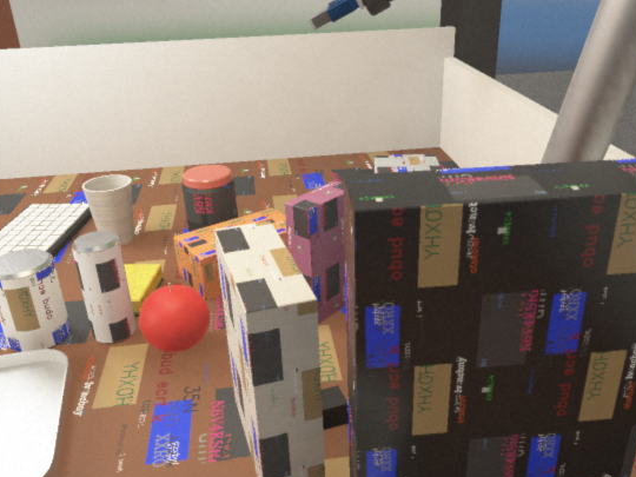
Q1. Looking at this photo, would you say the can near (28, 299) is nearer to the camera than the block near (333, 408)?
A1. No

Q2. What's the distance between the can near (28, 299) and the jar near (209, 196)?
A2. 31.0 cm

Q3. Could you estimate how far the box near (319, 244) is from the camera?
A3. 75.5 cm

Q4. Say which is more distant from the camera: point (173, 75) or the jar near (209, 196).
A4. Point (173, 75)

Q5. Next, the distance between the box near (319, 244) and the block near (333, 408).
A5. 21.1 cm

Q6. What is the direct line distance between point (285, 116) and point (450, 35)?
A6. 38.9 cm

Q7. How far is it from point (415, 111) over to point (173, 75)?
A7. 52.2 cm

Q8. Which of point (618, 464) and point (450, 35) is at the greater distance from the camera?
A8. Point (450, 35)

